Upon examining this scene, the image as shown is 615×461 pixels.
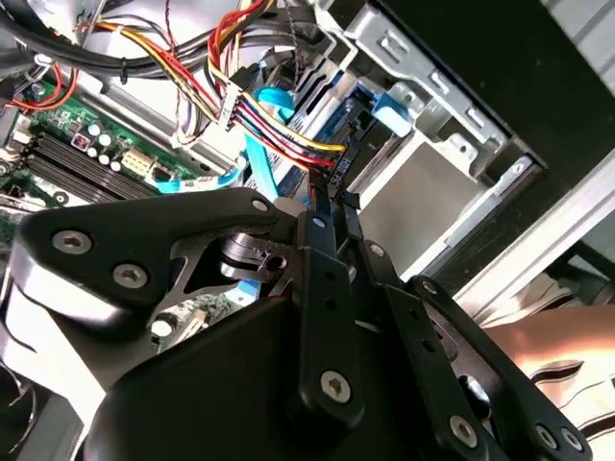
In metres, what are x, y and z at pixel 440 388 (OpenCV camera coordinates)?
(0.026, 0.031, 0.074)

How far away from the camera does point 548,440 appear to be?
0.08m

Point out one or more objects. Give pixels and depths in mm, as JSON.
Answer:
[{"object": "small black connector", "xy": [339, 174], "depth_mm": 161}]

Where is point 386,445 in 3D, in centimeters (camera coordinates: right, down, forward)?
(1.4, 3.8, 6.6)

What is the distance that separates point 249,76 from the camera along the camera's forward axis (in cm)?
15.6

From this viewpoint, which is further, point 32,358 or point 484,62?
point 484,62

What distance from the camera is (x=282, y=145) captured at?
6.37 inches

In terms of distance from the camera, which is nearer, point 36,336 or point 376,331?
point 36,336

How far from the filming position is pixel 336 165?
0.16 metres

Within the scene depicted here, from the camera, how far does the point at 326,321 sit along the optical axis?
7.8 cm

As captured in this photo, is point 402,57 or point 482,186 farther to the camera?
point 482,186

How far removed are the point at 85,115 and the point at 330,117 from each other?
21.3 centimetres

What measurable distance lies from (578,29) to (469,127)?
0.25 metres

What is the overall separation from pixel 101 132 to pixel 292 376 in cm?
28.8

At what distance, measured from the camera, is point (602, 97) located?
15.1 cm

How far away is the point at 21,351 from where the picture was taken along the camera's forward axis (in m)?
0.07

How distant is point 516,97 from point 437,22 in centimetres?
4.4

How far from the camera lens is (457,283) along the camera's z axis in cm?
19.0
